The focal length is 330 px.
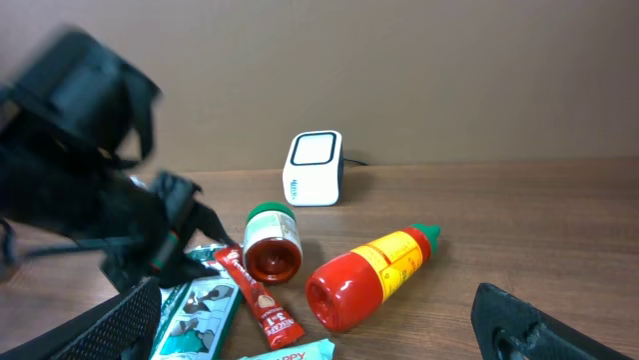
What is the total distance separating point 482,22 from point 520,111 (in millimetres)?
156

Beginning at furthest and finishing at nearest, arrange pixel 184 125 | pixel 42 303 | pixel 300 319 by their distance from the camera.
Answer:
pixel 184 125 → pixel 42 303 → pixel 300 319

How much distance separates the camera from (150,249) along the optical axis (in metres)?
0.248

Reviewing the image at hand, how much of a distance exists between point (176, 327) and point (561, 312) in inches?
13.99

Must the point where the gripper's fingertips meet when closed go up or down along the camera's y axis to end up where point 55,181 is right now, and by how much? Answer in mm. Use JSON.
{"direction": "up", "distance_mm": 33}

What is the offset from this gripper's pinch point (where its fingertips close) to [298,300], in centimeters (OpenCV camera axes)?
(-1.9, 9.4, 24.9)

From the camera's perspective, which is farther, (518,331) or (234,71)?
(234,71)

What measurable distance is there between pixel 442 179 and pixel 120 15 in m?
0.673

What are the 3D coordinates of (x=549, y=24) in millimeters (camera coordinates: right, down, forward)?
(334, -221, 459)

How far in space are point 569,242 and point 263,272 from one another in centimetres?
34.4

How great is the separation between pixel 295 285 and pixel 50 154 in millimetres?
257

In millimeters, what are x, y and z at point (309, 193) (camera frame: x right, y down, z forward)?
(-12, 23, 510)

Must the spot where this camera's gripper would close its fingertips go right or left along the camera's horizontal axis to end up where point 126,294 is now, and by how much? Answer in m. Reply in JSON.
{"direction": "left", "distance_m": 0.048}

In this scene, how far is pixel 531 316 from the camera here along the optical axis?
71 mm

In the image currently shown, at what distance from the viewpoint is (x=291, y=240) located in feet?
1.161

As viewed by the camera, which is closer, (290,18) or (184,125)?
(290,18)

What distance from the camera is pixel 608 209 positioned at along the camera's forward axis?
0.401 meters

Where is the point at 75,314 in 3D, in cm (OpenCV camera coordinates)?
(-28.3, 15.9, 37.7)

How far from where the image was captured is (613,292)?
0.294 meters

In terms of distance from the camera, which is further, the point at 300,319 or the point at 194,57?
the point at 194,57

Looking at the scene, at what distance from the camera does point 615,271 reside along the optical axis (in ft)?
1.031

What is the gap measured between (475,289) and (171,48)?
647 millimetres

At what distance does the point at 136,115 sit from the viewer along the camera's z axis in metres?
0.220

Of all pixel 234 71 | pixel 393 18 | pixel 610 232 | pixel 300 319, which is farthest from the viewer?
pixel 234 71

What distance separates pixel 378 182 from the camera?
0.560 metres

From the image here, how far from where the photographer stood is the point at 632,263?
1.050ft

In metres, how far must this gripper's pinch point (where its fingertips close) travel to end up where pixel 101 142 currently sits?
0.186
